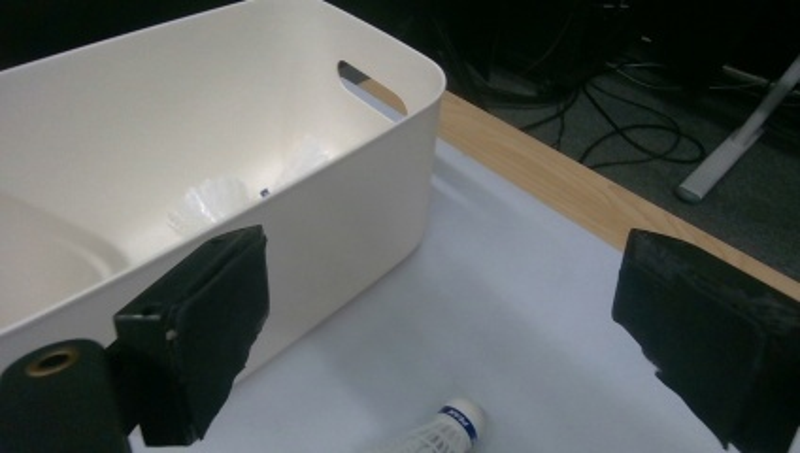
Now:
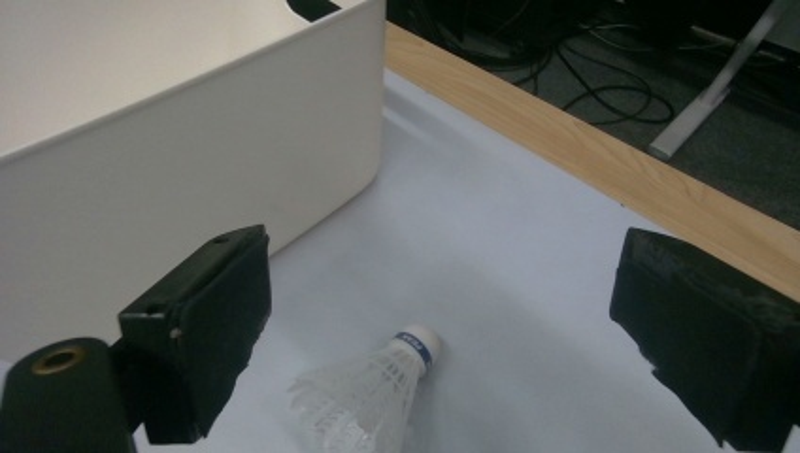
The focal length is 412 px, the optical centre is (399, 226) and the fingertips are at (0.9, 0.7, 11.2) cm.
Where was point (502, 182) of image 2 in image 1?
[540, 249]
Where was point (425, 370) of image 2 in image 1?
[470, 446]
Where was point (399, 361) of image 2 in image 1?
[447, 438]
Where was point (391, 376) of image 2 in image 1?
out of view
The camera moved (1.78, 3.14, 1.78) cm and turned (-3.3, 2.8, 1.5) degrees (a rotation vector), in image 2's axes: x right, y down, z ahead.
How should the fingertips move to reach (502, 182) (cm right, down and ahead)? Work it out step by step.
In image 1: (540, 249)
Lens distortion: small
Without the rotation = (540, 249) rotated by (3.3, -2.8, -1.5) degrees = (518, 222)
Parallax in y = 222 - 182 = 40 px
Pixels from centre = 222 - 226 = -4 px
Depth = (focal length * move down - pixels from centre * move ahead) / parallax = (412 * 3.14 - (-4) * 1.78) / 40 = (1293.68 - (-7.12)) / 40 = 1300.8 / 40 = 32.5 cm
Right of the camera = (x - centre x) * depth / focal length = (502 - 399) * 32.5 / 412 = 8.1 cm
Down from the camera = (y - centre y) * depth / focal length = (182 - 226) * 32.5 / 412 = -3.5 cm
Offset = (right, down, depth) - fingertips = (8.1, -3.5, 32.5) - (0.9, 0.7, 11.2) = (7.2, -4.2, 21.3) cm
Between the fingers? no
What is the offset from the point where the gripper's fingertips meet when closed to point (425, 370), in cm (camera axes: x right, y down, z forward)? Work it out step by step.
In image 1: (470, 446)
Lens distortion: small
Without the rotation = (470, 446) rotated by (3.3, -2.8, -1.5) degrees = (453, 413)
Parallax in y = 413 - 370 = 43 px
Pixels from centre = 413 - 226 = 187 px
Depth = (focal length * move down - pixels from centre * move ahead) / parallax = (412 * 3.14 - 187 * 1.78) / 43 = (1293.68 - 332.86) / 43 = 960.82 / 43 = 22.3 cm
Right of the camera = (x - centre x) * depth / focal length = (425 - 399) * 22.3 / 412 = 1.4 cm
Down from the camera = (y - centre y) * depth / focal length = (370 - 226) * 22.3 / 412 = 7.8 cm
Offset = (right, down, depth) - fingertips = (1.4, 7.8, 22.3) - (0.9, 0.7, 11.2) = (0.5, 7.1, 11.1) cm
Between the fingers? no
